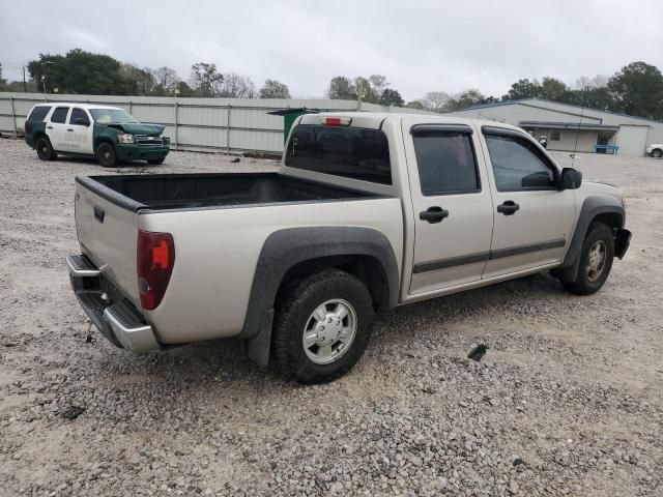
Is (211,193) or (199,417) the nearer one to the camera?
(199,417)

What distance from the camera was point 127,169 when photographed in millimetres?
14398

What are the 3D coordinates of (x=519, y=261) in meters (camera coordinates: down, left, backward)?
(0.11, -1.66, -4.55)

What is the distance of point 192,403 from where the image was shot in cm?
314

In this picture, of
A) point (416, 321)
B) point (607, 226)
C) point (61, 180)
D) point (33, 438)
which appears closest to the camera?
point (33, 438)

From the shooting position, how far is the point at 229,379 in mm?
3430

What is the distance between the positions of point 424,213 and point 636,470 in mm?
1933

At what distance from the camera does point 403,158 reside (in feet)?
11.9

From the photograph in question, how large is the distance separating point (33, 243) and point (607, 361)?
6.35 m

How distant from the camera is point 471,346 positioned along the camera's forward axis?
4.09 metres

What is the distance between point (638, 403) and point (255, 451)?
2.48 m

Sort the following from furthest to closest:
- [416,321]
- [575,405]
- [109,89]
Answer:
1. [109,89]
2. [416,321]
3. [575,405]

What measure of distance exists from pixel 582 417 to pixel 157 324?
2572mm

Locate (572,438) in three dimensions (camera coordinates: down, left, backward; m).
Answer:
(1.09, -1.38, -2.95)

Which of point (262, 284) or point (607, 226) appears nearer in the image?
point (262, 284)

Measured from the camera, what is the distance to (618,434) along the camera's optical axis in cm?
300

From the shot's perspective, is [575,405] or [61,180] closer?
[575,405]

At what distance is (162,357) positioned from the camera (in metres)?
3.68

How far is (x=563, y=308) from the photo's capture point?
5.04 m

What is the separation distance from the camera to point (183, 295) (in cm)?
268

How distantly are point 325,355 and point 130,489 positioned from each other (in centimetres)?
137

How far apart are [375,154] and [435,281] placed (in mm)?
1051

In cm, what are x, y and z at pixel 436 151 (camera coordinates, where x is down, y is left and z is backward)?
(-73, -79, -388)
